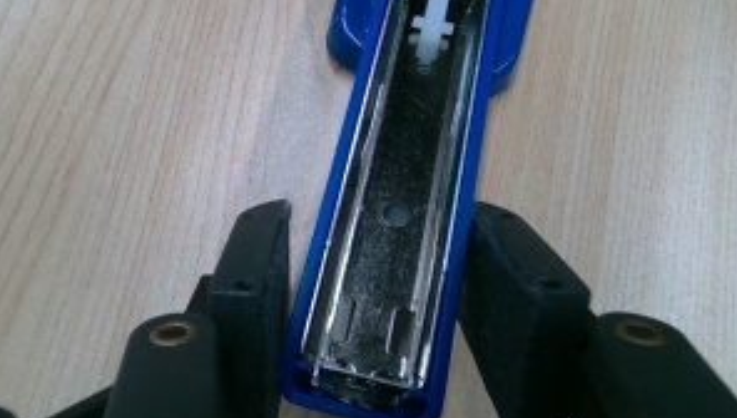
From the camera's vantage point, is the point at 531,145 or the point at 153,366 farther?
the point at 531,145

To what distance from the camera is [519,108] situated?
145 mm

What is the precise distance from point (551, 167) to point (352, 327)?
0.081 meters

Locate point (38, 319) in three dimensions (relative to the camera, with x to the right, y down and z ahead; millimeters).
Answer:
(-77, 26, 119)

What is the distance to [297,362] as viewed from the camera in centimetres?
8.0

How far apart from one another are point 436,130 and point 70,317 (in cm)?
9.4

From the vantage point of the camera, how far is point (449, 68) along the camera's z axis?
9.7cm

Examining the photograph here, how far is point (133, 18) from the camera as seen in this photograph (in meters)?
0.146

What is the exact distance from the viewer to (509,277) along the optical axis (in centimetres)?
7.9

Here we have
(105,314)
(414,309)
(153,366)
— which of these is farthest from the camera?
(105,314)

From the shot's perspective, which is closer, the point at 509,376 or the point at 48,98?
the point at 509,376

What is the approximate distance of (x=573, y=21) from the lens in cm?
15.5

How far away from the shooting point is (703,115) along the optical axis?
149 mm

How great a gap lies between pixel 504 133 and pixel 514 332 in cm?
7.7

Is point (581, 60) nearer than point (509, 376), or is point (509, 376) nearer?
point (509, 376)

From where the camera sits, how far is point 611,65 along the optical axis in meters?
0.151

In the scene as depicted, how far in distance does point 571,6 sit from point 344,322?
12.1cm

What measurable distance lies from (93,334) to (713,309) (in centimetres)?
14.5

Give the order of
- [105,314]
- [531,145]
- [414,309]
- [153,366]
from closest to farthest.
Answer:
[153,366], [414,309], [105,314], [531,145]

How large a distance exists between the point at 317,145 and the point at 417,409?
0.253 ft

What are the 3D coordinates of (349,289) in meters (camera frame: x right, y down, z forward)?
(-0.003, 0.013, 0.084)

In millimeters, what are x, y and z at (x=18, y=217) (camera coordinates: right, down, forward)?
(-87, 2, 126)

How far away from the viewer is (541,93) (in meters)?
0.147
